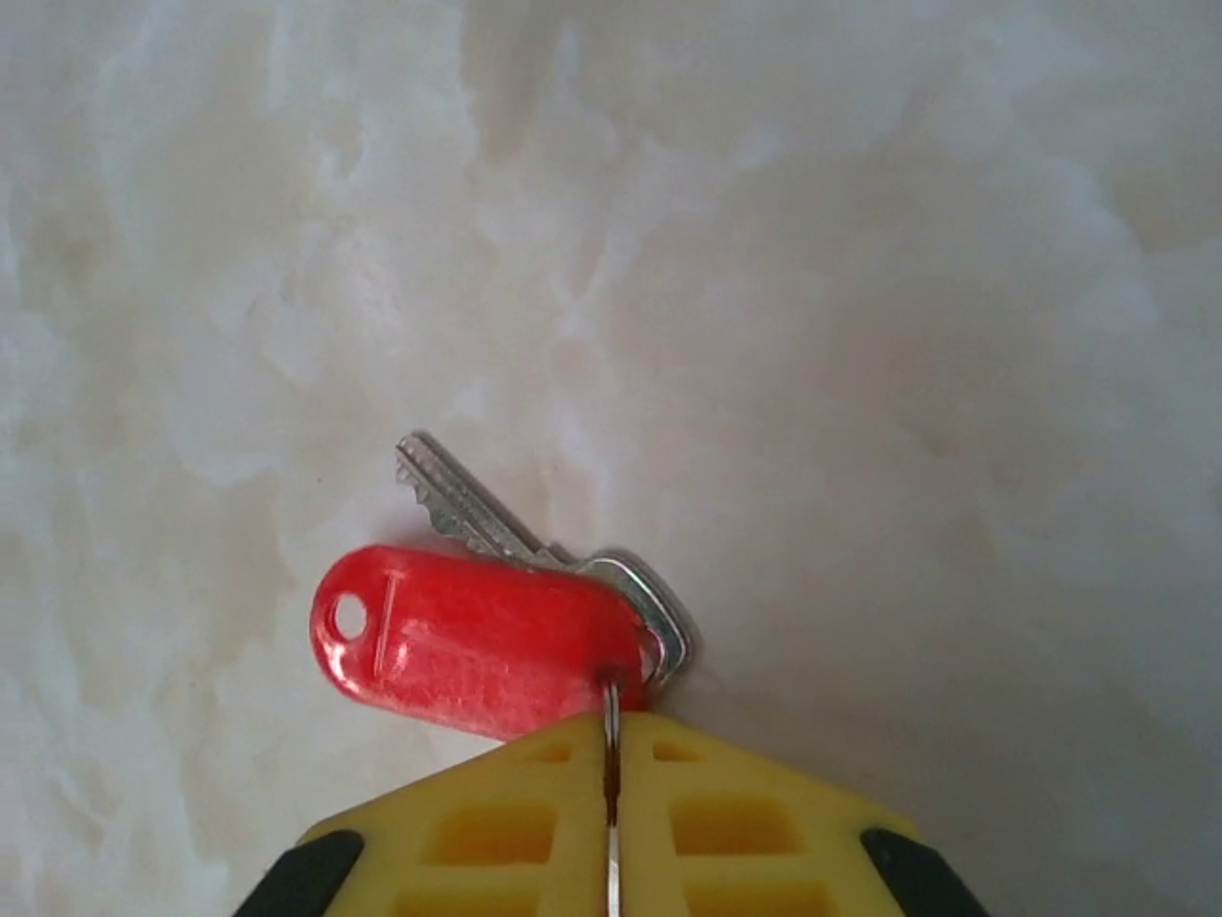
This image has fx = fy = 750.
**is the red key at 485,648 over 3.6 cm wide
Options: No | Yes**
No

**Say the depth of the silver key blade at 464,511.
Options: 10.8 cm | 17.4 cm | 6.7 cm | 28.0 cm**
10.8 cm

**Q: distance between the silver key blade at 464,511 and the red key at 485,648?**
2.1 cm

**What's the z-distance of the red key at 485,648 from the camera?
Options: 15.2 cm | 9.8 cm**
9.8 cm

